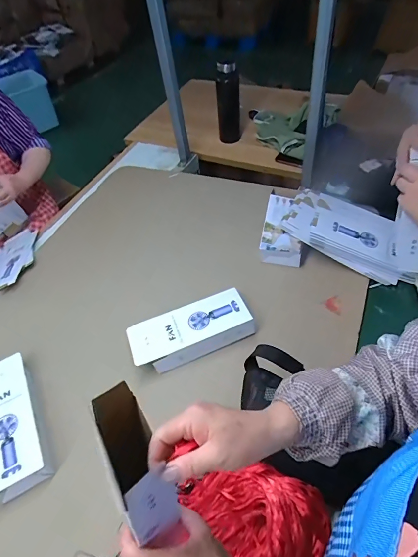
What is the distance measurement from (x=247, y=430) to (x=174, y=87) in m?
0.98

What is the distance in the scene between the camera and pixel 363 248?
78.3cm

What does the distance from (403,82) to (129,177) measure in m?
0.92

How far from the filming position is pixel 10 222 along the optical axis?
1050 mm

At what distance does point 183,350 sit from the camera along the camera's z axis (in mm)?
691

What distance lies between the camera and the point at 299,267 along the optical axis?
2.708 feet

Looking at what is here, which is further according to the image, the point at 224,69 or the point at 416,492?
the point at 224,69

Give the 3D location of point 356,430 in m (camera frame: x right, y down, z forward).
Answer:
(0.163, 0.167, 0.372)

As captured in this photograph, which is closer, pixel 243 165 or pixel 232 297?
pixel 232 297

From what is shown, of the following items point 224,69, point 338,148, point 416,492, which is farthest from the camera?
point 224,69

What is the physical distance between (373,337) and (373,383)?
39.4 centimetres

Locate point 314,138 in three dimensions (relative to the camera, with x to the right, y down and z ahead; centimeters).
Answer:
(30.5, -40.2, 97.4)

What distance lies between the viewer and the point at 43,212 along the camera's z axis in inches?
45.87

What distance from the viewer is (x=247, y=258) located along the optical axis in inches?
35.63

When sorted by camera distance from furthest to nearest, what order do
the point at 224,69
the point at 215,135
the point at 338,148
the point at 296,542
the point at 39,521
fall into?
the point at 215,135 → the point at 224,69 → the point at 338,148 → the point at 39,521 → the point at 296,542

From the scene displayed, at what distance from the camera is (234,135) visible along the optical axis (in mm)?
1254

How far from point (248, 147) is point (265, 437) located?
3.606ft

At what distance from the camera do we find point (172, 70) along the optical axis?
957 millimetres

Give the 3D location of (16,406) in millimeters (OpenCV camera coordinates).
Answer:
(-368, 244, 645)

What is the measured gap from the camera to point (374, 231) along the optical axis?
80.7cm

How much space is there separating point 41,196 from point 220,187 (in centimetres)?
62.3

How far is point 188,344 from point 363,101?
0.91 metres

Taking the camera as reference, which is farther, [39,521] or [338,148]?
[338,148]
